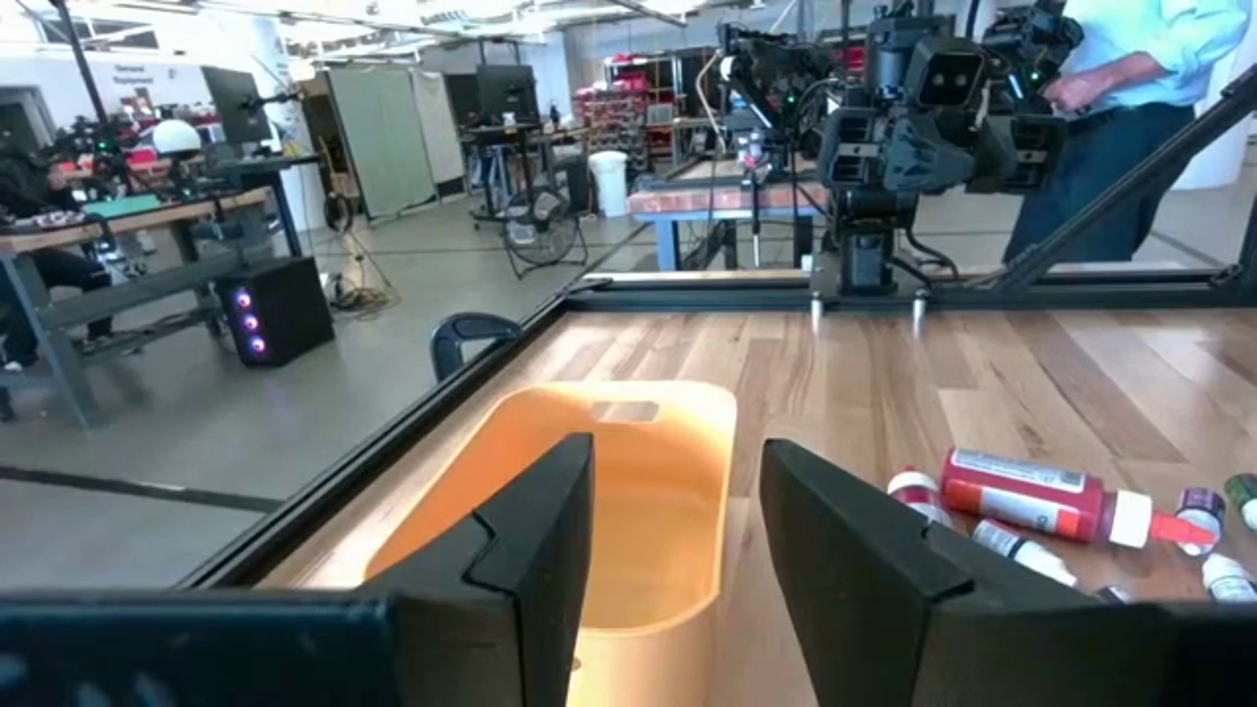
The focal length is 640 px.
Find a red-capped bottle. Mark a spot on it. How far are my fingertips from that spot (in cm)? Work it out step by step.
Where the fingertips would meet: pixel (692, 472), depth ≈ 11.0 cm
Red-capped bottle: pixel (1041, 497), depth ≈ 34.0 cm
Forward = object depth - fingertip depth = 34.0 - 11.0 = 23.0 cm
Right of the fingertips ≈ 21.0 cm
Down from the fingertips ≈ 5.4 cm
Straight-line distance = √(forward² + right² + down²) = √(23.0² + 21.0² + 5.4²) = 31.6 cm
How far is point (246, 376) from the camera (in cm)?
320.8
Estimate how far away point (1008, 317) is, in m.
0.656
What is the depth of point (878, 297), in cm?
70.2
